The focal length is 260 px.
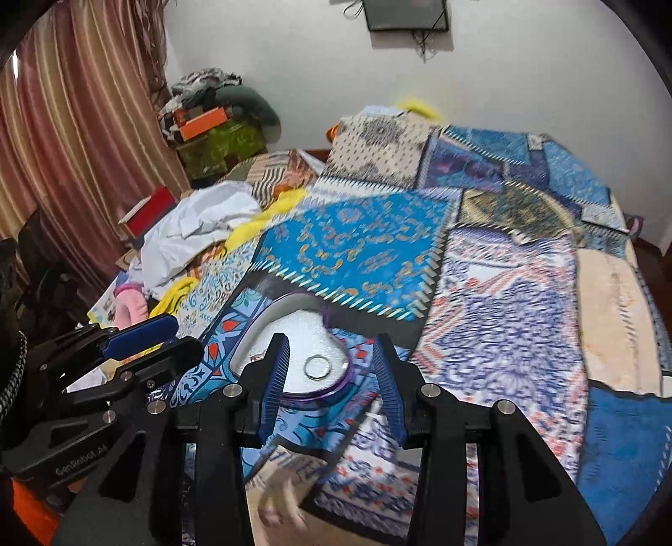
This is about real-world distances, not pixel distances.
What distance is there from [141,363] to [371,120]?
2.127 feet

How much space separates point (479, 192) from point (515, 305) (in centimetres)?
28.4

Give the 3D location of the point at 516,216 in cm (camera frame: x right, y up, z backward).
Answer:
(29.7, 9.7, -32.0)

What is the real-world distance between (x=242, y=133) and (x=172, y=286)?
4.117ft

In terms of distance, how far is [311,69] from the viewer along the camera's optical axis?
1.14m

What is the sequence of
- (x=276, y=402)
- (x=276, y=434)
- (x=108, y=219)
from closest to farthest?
(x=276, y=402) → (x=276, y=434) → (x=108, y=219)

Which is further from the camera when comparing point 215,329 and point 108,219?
point 108,219

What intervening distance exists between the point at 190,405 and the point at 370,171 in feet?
1.80

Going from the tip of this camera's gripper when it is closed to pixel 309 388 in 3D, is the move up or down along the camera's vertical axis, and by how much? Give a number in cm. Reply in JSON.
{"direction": "down", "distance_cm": 4.6}

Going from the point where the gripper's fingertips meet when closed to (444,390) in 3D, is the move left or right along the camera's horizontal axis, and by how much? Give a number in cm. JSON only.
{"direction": "right", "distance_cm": 3.8}

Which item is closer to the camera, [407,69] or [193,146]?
[407,69]

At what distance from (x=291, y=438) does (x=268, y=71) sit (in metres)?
1.80

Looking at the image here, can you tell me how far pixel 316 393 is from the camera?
0.17 meters

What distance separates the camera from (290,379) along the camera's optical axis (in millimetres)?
190

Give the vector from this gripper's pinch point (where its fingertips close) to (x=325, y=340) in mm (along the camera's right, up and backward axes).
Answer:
(-2, -16, -84)

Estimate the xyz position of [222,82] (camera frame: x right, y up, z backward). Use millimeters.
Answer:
(-644, 1206, -1164)

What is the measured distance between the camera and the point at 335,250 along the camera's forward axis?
0.31 meters

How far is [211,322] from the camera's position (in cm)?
27.5

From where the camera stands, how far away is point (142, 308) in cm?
53.5

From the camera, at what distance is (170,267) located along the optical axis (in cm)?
61.9

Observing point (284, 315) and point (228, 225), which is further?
point (228, 225)

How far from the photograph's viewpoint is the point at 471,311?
0.20 m

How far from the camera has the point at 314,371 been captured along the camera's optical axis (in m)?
0.19

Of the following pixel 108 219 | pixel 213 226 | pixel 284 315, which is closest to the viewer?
pixel 284 315

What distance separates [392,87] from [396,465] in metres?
1.50

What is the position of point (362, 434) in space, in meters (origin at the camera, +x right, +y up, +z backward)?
(0.022, -0.099, -0.142)

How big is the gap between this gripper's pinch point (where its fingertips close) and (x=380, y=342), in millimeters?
30
